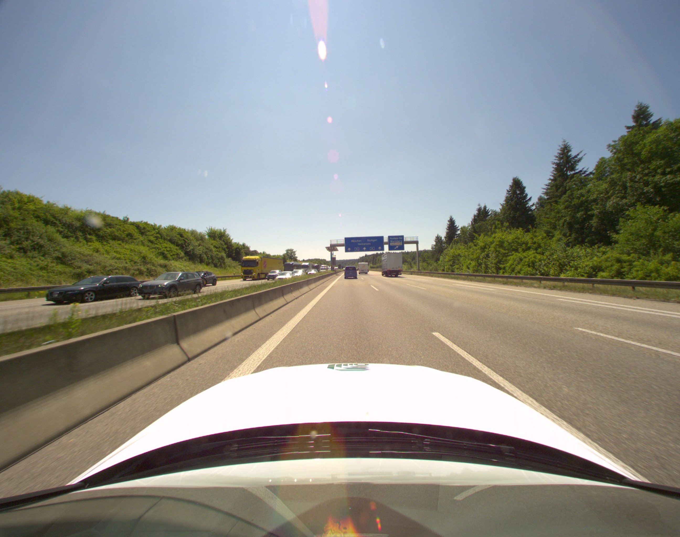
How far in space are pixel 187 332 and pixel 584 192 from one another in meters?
59.6

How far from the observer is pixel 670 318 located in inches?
260

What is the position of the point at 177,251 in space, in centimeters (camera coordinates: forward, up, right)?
(4352, 270, -2862)

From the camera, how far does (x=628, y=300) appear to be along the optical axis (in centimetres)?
995

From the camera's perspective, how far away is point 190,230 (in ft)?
171

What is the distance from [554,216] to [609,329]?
2524 inches

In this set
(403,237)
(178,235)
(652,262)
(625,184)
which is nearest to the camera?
(652,262)

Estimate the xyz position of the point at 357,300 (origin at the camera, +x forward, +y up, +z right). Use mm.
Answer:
(11681, -1523, 583)

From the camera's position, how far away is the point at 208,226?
196 ft

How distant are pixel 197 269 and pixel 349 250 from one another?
103 feet

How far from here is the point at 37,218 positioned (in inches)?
993

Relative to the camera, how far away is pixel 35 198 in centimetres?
2655

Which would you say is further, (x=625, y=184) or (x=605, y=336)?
(x=625, y=184)

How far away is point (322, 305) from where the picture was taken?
1021cm

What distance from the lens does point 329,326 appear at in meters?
6.62

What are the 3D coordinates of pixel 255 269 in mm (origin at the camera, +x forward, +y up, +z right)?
(40083, -473, -14127)

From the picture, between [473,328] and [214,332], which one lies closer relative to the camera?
[214,332]

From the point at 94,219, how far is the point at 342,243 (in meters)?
42.0

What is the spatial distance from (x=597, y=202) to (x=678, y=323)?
48.0 metres

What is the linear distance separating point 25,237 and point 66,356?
32.5 meters

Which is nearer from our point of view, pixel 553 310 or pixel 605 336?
pixel 605 336

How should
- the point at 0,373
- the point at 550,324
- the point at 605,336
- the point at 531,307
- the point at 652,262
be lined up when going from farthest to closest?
the point at 652,262 > the point at 531,307 > the point at 550,324 > the point at 605,336 > the point at 0,373

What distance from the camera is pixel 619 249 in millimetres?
17527
